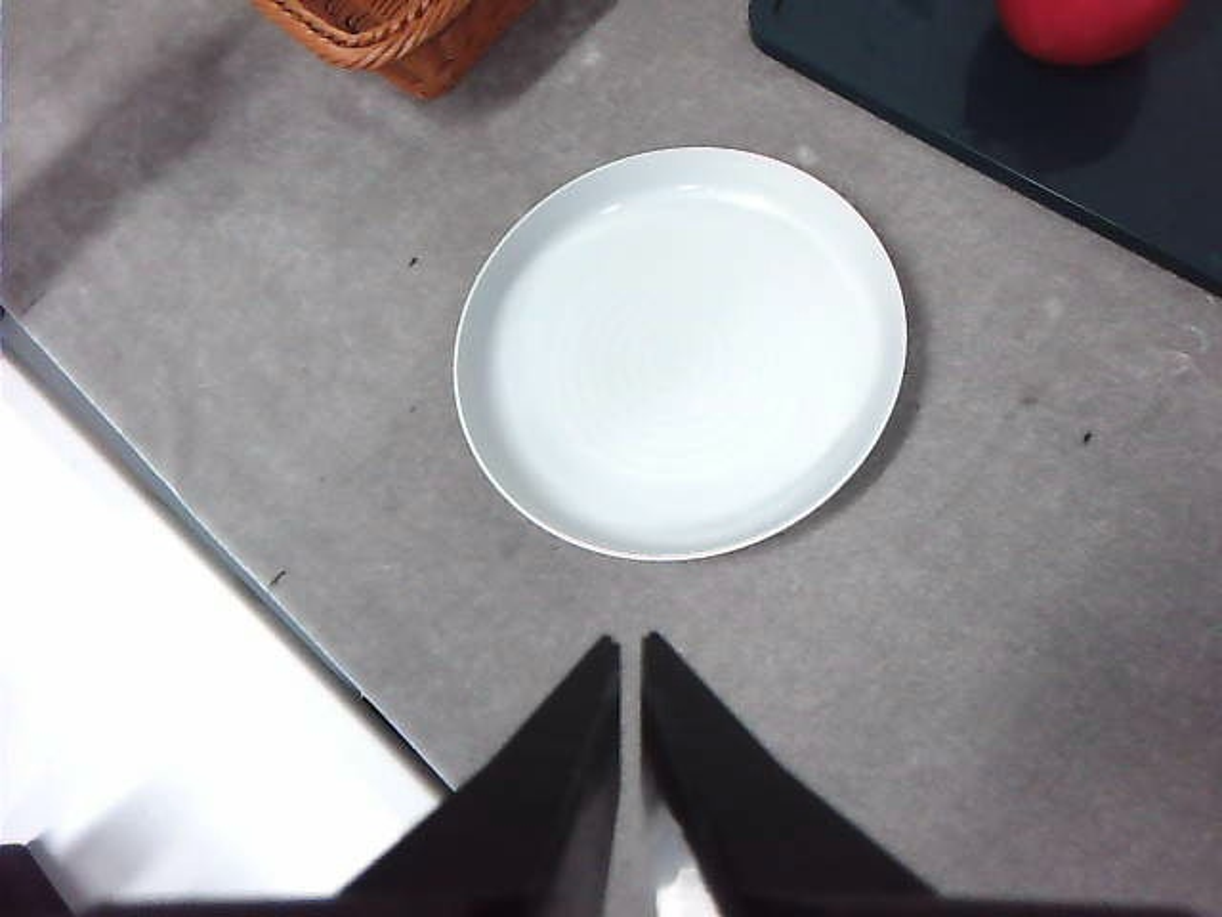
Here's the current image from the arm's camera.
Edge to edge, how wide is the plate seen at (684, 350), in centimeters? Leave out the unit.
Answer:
18.6
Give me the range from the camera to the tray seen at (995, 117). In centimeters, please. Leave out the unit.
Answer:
36.8
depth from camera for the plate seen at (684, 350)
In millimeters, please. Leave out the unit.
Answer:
364
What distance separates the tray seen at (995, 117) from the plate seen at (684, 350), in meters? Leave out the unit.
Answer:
0.166
